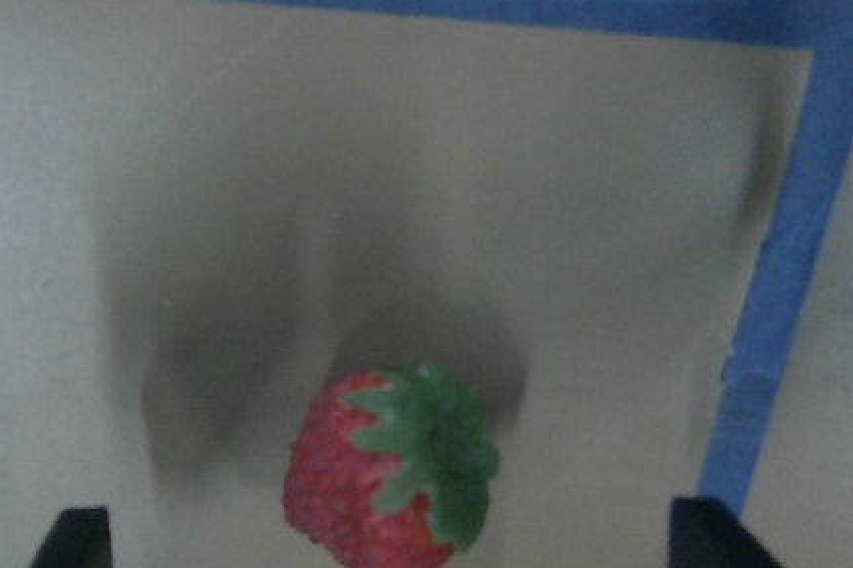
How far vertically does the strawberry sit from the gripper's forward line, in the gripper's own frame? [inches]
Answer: Up by 0.9 inches.
